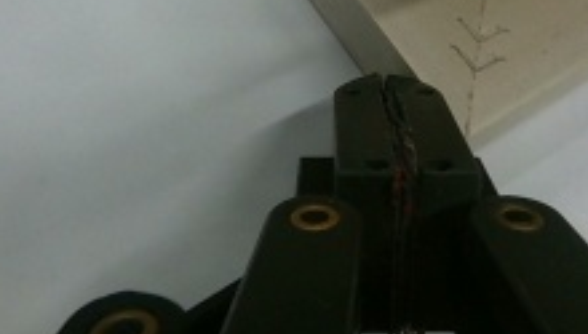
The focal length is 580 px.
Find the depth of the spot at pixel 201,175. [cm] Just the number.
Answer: 11.8
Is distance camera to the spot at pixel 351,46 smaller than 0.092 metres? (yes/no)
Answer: No
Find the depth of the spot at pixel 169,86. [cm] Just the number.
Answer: 12.4
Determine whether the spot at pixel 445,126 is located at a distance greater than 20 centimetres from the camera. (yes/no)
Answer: No
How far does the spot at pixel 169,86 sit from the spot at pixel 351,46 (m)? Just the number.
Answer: 0.040
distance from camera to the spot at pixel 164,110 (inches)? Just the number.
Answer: 4.8
